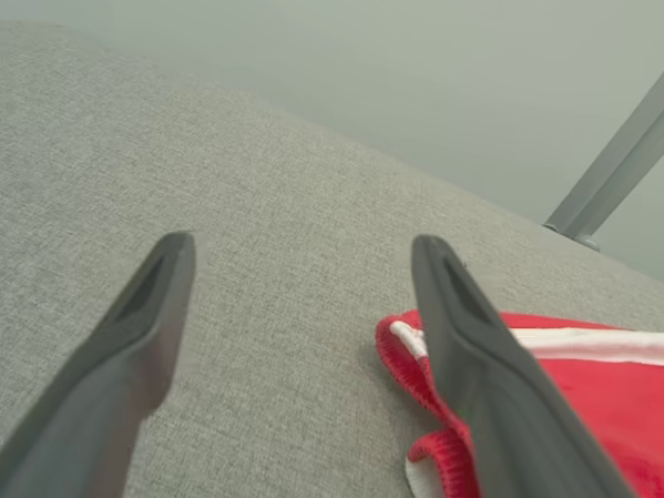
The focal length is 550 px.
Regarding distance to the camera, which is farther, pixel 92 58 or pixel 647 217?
pixel 647 217

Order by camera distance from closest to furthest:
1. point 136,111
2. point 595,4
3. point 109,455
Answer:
1. point 109,455
2. point 136,111
3. point 595,4

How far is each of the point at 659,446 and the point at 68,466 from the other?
304mm

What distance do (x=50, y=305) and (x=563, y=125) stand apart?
66.0 centimetres

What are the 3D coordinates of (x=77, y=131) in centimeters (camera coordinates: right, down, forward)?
(-14.5, -6.7, 29.2)

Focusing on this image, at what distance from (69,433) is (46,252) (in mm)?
184

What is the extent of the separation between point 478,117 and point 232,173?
48.0 centimetres

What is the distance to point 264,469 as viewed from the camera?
191 millimetres

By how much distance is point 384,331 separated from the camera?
235 millimetres

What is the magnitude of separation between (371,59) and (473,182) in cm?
22.0

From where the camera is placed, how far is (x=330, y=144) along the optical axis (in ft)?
1.326

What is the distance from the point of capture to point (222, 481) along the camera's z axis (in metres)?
0.182

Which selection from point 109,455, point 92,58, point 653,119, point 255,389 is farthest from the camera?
point 653,119

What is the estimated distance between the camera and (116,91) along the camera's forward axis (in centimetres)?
34.3

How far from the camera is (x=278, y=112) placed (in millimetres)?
419

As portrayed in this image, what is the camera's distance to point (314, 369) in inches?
9.03

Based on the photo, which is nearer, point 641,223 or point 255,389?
point 255,389

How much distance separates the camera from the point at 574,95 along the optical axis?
0.673 metres

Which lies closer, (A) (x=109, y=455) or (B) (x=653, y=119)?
(A) (x=109, y=455)

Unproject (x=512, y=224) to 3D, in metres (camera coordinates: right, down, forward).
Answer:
(0.136, -0.019, 0.419)

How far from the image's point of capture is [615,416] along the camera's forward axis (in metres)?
0.284

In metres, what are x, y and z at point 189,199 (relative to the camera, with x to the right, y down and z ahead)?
(-0.076, -0.027, 0.281)

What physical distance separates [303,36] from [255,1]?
0.242 feet
